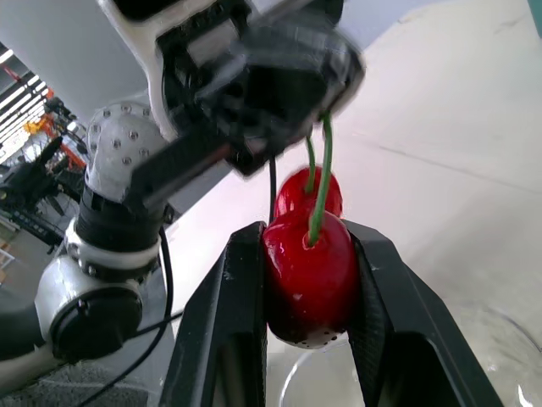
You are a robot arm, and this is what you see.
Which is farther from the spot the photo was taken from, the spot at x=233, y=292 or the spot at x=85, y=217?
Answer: the spot at x=85, y=217
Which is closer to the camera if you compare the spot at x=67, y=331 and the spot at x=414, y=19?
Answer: the spot at x=67, y=331
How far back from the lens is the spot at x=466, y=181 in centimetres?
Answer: 32.3 cm
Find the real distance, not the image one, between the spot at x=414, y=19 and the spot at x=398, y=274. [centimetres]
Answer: 79.8 cm
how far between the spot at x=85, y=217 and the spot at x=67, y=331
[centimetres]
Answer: 8.2 cm
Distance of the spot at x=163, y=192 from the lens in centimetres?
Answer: 12.4 cm
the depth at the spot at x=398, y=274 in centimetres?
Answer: 6.7 cm
